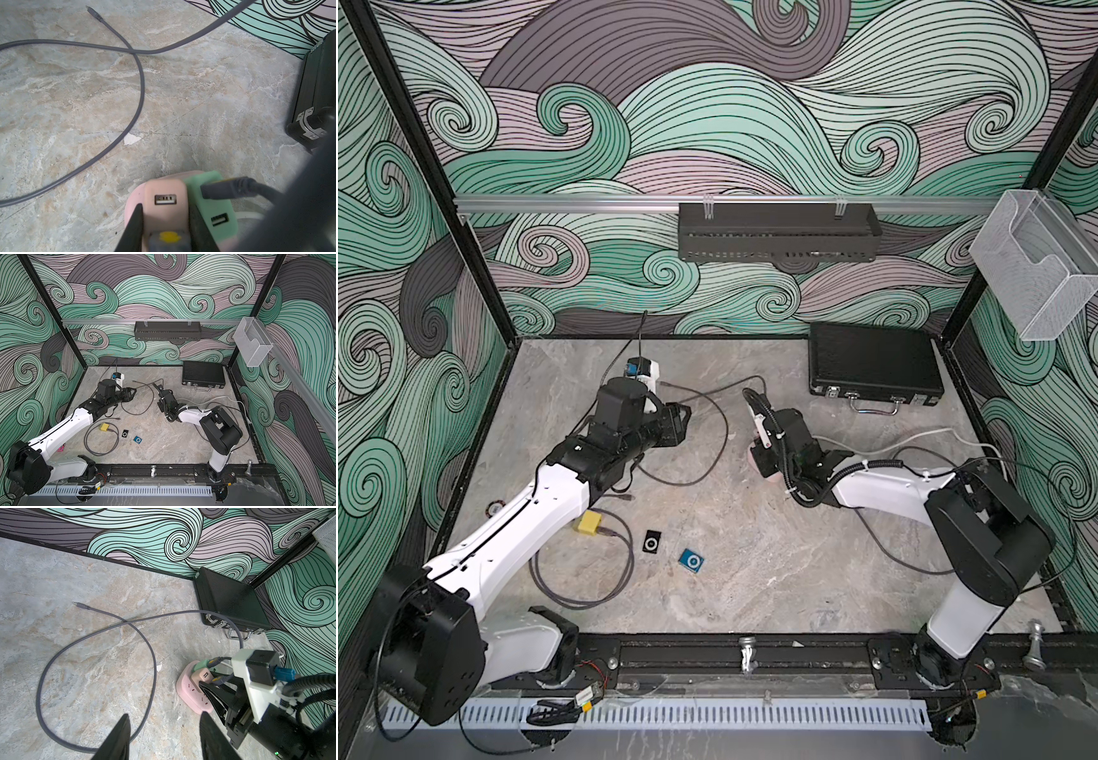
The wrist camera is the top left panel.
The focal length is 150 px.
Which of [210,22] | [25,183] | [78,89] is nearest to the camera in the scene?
[25,183]

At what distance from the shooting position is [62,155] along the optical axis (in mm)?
167

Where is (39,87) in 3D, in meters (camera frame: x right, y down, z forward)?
(-0.171, -0.047, 0.194)

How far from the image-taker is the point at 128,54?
0.25m

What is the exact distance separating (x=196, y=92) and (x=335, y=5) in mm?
302

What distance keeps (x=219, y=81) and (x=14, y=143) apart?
0.29 meters

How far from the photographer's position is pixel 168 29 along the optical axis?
0.29 metres

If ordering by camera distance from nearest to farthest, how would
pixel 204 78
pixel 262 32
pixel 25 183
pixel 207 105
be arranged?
pixel 25 183
pixel 207 105
pixel 204 78
pixel 262 32

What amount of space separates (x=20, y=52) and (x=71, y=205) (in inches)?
8.42

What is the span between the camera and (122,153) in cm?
18.1

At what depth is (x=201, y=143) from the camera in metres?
0.21

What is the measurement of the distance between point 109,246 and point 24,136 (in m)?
0.15

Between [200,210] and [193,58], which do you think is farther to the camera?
[193,58]

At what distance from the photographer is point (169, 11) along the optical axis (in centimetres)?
31.6

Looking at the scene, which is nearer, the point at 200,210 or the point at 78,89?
the point at 200,210

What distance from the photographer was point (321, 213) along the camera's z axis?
0.167ft

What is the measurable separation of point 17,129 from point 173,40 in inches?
10.44

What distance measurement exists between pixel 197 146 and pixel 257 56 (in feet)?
0.77

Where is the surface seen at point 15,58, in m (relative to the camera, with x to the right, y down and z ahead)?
(-0.212, -0.088, 0.204)

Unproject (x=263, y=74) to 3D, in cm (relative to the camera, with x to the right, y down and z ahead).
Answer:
(18.2, -9.1, 29.3)

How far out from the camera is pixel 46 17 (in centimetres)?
24.3

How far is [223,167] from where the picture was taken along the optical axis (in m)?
0.20

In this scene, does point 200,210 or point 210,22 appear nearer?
point 200,210
